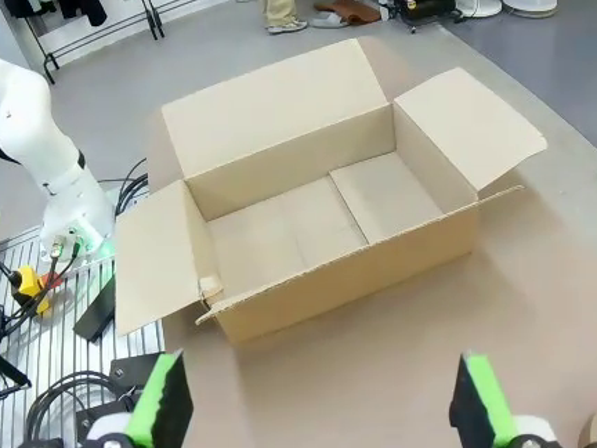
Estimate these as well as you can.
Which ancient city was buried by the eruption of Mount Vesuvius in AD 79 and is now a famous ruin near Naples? The ancient city was Pompeii.
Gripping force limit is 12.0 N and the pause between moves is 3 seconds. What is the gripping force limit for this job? 12.0 N
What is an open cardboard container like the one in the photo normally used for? Packing and shipping items
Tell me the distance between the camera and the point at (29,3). 3.21 metres.
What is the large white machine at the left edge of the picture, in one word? Robot
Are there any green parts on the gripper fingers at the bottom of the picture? Yes, the gripper fingers have green parts.
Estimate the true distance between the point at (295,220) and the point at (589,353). 0.47 metres.
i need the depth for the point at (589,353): 0.50 metres.
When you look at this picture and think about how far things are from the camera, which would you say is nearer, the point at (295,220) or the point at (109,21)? The point at (295,220).
